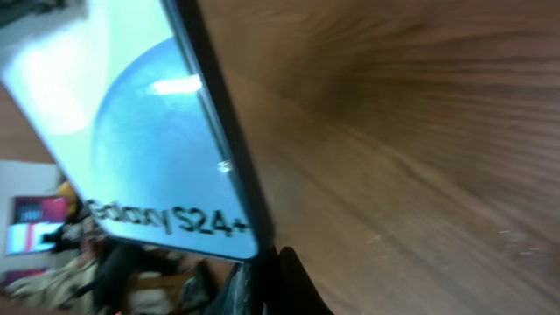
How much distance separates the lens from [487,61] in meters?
0.222

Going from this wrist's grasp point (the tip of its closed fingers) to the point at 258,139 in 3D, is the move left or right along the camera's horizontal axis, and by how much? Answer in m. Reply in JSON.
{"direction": "left", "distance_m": 0.030}

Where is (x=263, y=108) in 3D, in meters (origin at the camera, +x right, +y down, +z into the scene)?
(-0.022, -0.076, 0.459)

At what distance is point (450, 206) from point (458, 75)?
0.110 metres

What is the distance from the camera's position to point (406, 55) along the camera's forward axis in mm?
277

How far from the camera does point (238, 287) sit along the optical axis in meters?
0.066

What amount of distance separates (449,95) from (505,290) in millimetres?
153

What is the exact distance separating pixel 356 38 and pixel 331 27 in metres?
0.049

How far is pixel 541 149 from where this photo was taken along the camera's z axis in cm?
19.2

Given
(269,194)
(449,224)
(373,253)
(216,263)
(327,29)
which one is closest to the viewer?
(449,224)

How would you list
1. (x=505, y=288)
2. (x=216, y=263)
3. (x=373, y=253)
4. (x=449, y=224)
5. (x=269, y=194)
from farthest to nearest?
(x=216, y=263) → (x=269, y=194) → (x=373, y=253) → (x=449, y=224) → (x=505, y=288)

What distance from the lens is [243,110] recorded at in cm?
50.9

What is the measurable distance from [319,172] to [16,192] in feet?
10.708

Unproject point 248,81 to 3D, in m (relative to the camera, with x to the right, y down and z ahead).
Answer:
(-0.051, -0.132, 0.506)

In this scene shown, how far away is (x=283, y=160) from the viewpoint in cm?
40.4

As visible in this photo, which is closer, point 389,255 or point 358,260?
point 389,255

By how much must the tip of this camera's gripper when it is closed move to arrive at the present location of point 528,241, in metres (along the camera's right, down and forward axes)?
(0.172, 0.023, 0.097)

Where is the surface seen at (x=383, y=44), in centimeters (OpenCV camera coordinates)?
(11.2, -11.8, 29.7)

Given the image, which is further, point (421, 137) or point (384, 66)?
point (384, 66)

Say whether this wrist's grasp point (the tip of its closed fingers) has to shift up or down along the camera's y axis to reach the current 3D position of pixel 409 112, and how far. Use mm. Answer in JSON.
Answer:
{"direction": "up", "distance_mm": 76}

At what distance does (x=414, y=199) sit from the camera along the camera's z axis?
0.255 m

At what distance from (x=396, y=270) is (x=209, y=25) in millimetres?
655

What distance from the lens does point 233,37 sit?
0.573 meters

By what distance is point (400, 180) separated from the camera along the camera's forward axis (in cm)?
26.7

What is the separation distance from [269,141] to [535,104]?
0.306 meters

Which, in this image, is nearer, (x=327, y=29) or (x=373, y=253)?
(x=373, y=253)

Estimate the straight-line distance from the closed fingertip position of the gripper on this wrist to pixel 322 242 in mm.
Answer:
253
